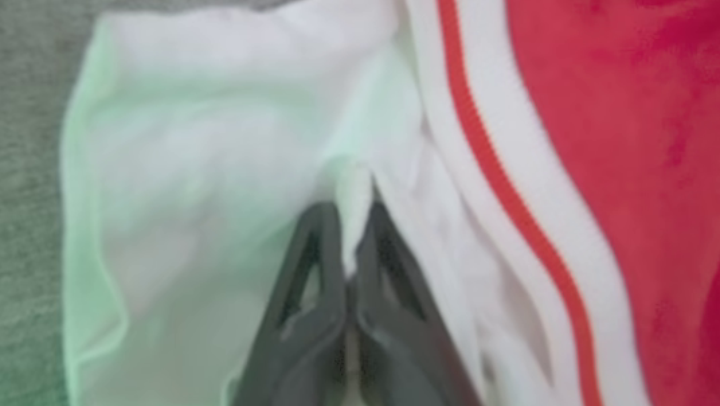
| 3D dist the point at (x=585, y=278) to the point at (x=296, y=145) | 0.050 meters |
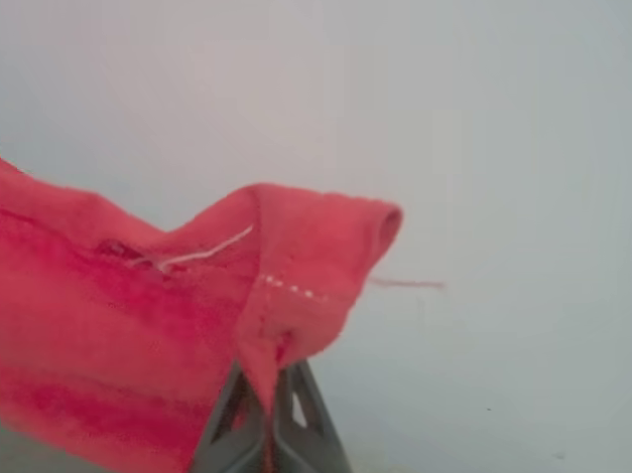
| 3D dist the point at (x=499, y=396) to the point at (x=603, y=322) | 0.095 meters |
